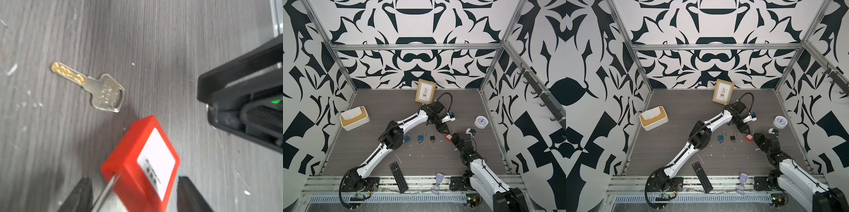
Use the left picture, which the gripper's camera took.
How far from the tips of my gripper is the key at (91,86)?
The gap is 2.5in.
